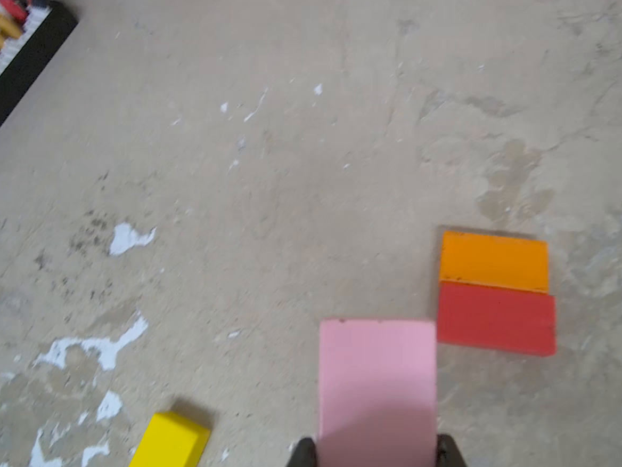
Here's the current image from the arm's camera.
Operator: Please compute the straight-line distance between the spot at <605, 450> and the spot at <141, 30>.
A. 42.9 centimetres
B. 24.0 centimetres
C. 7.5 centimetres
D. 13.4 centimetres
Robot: A
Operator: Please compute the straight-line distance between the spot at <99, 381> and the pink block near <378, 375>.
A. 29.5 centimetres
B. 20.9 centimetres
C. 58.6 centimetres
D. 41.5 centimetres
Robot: B
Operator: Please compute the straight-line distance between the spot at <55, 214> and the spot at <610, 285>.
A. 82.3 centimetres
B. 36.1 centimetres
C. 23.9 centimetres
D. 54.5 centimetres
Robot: B
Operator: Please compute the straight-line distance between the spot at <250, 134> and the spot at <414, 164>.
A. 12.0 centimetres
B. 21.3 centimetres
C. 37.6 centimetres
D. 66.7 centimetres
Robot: A
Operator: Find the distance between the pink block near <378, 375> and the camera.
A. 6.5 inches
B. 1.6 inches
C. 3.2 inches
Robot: C
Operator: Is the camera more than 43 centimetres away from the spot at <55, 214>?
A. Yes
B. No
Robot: B
